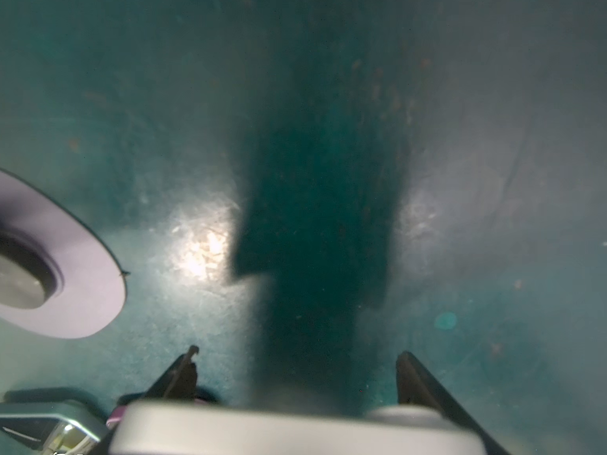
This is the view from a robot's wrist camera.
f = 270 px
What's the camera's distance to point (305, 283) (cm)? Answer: 11 centimetres
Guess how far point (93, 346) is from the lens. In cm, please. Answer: 14 centimetres
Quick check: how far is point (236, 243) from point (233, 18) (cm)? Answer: 6 centimetres
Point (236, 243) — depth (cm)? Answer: 10 centimetres
